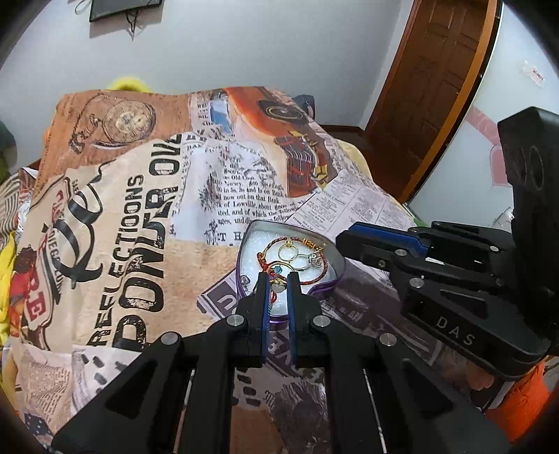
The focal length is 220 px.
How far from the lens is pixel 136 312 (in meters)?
0.120

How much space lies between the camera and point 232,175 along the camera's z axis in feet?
0.887

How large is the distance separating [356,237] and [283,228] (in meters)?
0.095

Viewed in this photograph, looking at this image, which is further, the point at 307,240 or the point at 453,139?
the point at 453,139

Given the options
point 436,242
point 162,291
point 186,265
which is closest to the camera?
point 436,242

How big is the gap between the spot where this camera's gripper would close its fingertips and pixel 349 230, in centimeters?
5.8

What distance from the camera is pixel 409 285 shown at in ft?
0.260

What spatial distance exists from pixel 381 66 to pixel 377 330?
224.6 centimetres

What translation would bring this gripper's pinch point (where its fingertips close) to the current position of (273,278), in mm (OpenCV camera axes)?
(-6, 11, 49)

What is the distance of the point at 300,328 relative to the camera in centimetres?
7.8

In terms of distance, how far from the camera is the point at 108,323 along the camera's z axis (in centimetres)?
10.7

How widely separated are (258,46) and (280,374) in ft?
4.917

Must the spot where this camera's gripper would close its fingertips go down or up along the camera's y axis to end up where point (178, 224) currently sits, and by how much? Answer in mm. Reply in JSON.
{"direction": "up", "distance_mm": 35}

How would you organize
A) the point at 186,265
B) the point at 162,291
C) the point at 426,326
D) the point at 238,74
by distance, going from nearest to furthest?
the point at 426,326
the point at 162,291
the point at 186,265
the point at 238,74

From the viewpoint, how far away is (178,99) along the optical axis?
22.18 inches

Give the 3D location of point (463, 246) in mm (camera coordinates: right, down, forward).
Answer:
(118, 14, 100)

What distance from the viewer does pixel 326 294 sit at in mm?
194

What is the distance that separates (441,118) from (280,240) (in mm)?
1849

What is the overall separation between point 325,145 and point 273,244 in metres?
0.319

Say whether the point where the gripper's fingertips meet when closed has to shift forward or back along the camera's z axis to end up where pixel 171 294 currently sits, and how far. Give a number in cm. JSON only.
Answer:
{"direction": "forward", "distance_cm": 2.5}

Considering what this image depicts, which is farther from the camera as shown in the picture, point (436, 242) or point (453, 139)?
point (453, 139)

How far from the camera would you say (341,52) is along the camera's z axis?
4.054 feet

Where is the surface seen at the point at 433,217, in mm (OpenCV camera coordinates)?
(906, -48, 1035)

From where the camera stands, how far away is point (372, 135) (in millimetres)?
1917

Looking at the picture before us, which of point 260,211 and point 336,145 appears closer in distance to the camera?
point 260,211

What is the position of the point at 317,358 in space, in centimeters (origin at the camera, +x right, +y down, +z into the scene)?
(1.3, 4.8, 6.5)

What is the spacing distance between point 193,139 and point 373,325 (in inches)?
12.78
